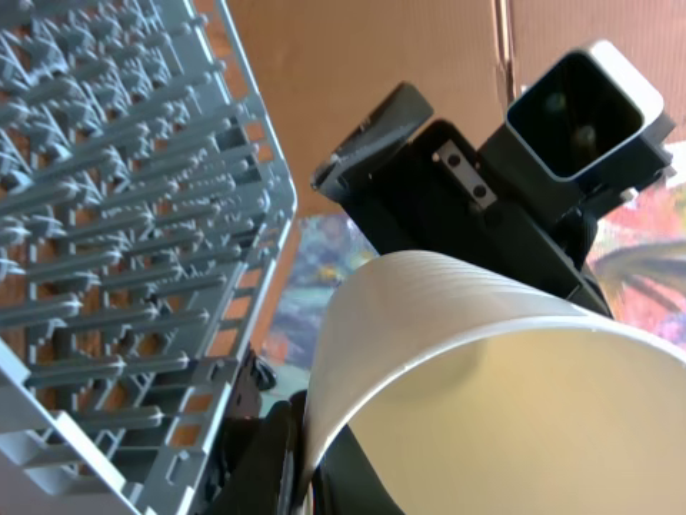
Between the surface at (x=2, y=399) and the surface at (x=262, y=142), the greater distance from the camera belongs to the surface at (x=262, y=142).
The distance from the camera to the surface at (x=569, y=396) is 13.0cm.
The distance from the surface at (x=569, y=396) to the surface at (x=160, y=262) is 41.5cm.
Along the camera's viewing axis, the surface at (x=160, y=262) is 46.1cm out.
